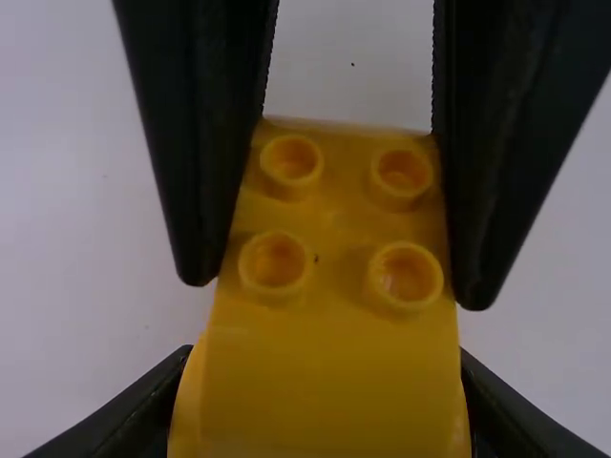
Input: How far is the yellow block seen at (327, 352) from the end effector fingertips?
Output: The gap is 0.05 m.
